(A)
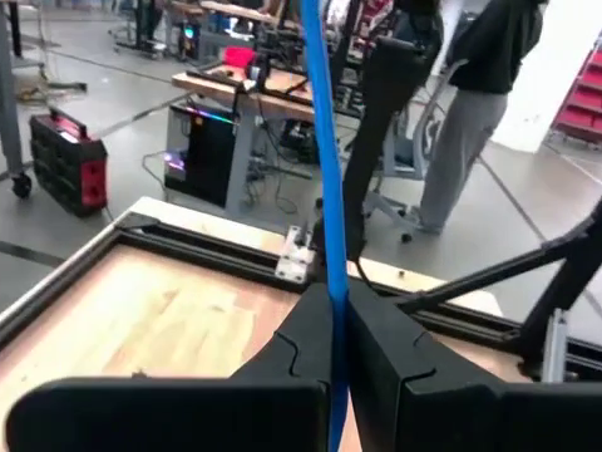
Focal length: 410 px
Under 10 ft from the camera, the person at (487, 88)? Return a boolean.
True
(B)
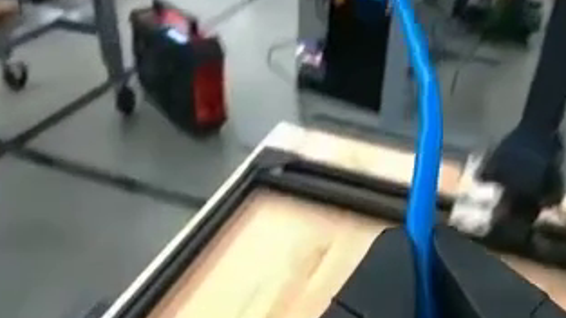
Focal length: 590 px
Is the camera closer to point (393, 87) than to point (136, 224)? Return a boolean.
False
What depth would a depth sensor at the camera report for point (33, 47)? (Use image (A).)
14.6 ft
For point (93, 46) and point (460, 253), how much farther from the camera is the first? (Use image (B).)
10.1 ft
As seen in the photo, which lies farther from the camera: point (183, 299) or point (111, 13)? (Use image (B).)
Point (111, 13)
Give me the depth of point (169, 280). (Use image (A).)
2.2 ft
